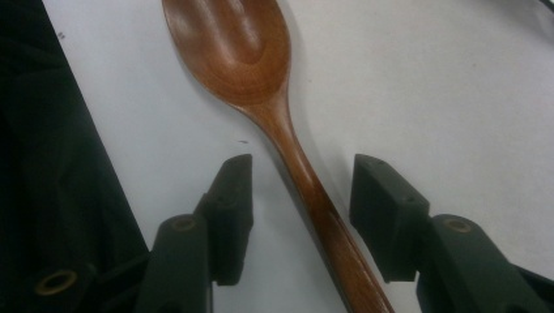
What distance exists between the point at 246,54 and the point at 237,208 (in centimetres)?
5.1

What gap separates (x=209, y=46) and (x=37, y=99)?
0.462ft

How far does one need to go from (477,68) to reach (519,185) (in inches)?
1.99

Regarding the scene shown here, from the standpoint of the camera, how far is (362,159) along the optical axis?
0.090m

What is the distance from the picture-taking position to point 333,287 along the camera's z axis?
118 millimetres

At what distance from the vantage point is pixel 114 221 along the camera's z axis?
0.158m

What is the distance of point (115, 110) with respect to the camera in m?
0.121

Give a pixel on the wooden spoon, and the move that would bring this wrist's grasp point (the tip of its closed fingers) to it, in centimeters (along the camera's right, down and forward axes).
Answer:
(261,98), offset (-1.4, -2.5, -2.0)

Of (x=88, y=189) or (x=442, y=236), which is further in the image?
(x=88, y=189)

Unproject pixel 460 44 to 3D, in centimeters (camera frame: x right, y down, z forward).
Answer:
(7.4, -4.5, 11.4)

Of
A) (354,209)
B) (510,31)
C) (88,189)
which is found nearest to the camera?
(354,209)

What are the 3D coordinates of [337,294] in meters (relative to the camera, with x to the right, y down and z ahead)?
(0.026, 0.058, 0.118)

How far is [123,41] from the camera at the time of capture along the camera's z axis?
0.394 ft

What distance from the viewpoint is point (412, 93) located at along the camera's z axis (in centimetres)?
11.5

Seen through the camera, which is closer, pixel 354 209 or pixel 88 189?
pixel 354 209

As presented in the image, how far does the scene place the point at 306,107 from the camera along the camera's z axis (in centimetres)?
11.7

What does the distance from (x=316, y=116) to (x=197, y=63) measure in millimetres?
51

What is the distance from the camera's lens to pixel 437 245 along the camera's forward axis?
0.062 m
